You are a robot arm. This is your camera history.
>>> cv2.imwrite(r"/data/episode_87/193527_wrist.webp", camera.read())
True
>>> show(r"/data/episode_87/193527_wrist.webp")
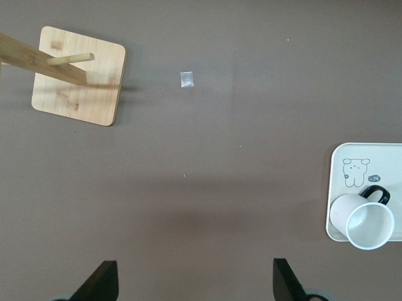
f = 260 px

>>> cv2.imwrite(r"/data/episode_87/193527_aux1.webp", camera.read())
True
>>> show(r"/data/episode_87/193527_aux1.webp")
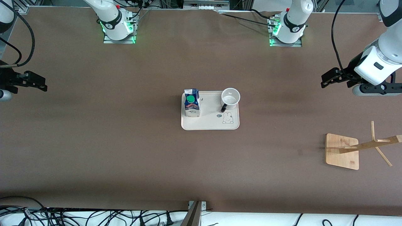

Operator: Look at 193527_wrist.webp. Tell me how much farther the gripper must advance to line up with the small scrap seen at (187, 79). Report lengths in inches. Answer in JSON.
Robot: {"estimate_in": 15}
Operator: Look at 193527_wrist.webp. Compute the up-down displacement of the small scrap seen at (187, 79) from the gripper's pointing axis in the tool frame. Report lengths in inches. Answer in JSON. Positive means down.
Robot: {"down_in": -8}
